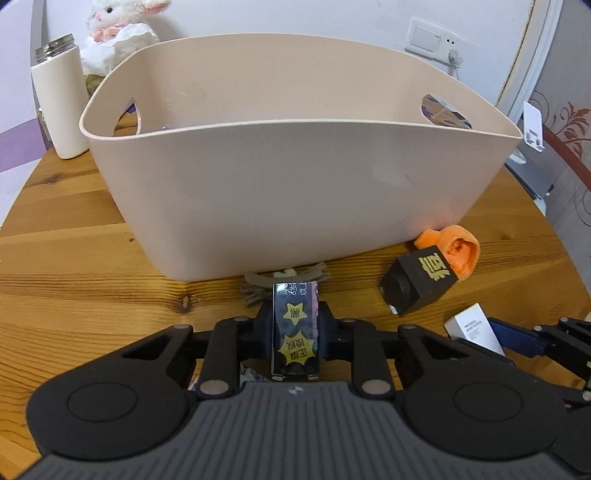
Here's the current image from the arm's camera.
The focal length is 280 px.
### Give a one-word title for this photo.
Tabletop

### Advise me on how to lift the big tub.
Grip both cut-out handles

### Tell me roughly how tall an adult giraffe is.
An adult giraffe is roughly 4.3 to 5.5 metres tall.

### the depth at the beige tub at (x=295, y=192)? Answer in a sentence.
In this image, the depth of the beige tub at (x=295, y=192) is roughly 12.1 cm.

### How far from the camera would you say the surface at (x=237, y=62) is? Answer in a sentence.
The distance from the camera to the surface at (x=237, y=62) is 22.9 cm.

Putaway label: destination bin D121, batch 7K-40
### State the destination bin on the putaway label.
Bin D121

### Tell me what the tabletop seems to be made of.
Wood

